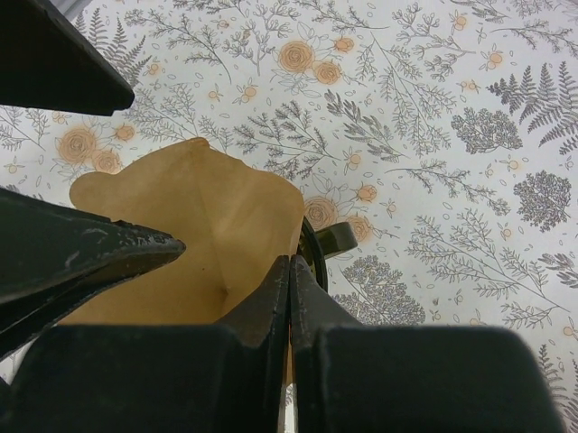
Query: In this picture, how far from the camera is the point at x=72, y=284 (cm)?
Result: approximately 9.1 cm
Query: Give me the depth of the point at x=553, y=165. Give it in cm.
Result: approximately 36.3 cm
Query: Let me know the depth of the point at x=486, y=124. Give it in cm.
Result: approximately 37.3 cm
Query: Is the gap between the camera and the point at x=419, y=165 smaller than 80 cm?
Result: yes
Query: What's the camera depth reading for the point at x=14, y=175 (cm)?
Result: approximately 39.2 cm
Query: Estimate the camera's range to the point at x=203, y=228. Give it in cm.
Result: approximately 17.5 cm
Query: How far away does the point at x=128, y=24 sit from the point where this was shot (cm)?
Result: approximately 41.4 cm
